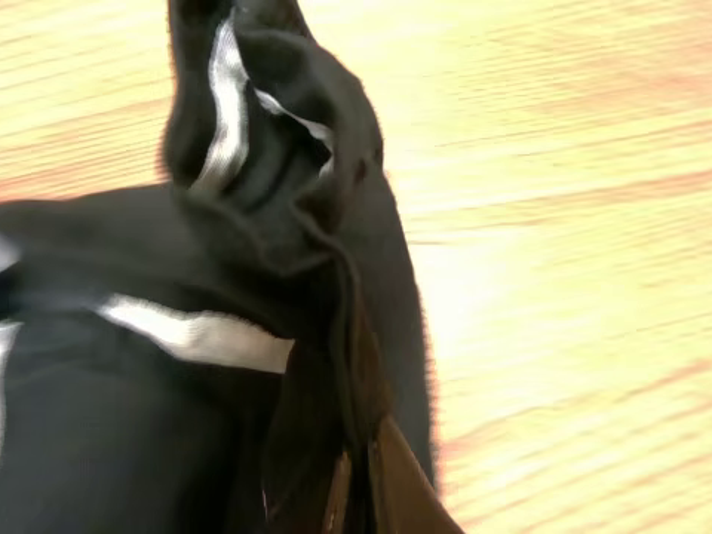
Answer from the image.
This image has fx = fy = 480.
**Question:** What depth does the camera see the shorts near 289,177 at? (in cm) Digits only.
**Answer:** 20.8

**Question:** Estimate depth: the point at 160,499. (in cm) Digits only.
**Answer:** 19.1

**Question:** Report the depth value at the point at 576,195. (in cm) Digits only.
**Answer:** 22.8

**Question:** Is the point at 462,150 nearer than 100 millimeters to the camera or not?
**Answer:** No.

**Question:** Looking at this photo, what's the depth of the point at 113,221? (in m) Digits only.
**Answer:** 0.206

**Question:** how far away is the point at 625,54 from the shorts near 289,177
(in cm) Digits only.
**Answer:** 18.1

